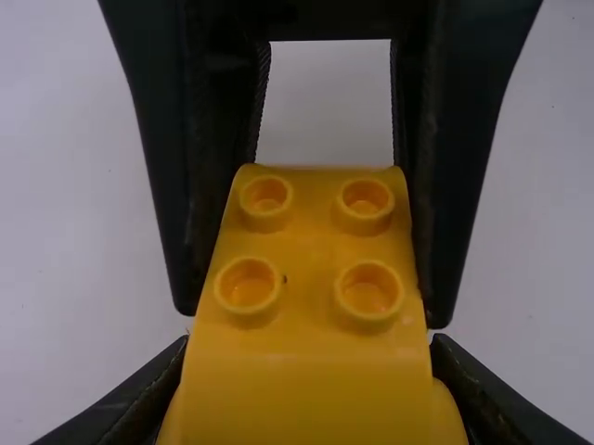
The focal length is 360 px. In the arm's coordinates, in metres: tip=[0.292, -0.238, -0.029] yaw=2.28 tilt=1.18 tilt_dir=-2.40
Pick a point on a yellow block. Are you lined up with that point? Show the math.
Yellow block: pixel (311, 320)
Spot straight below the gripper: (306, 357)
Gap right in the image ≈ 0.004 m
Gap up in the image ≈ -0.011 m (as if seen from straight overhead; perspective puts the point's pixel above the landing spot)
Image right, in the arm's axes = (cos(yaw), sin(yaw)) = (cos(2.28), sin(2.28)) = (-0.651, 0.759)
Image up, in the arm's axes = (-sin(yaw), cos(yaw)) = (-0.759, -0.651)
Move = gap right × image right + gap up × image up = 0.004 × (-0.651, 0.759) + (-0.011) × (-0.759, -0.651) = (0.006, 0.010) m
New position = tip + move = (0.292, -0.238) + (0.006, 0.010) = (0.298, -0.228) m
Distance to move = √(0.006² + 0.010²) = 0.012 m
Lined up (within 0.02 m)? 0.012 < 0.02, so yes
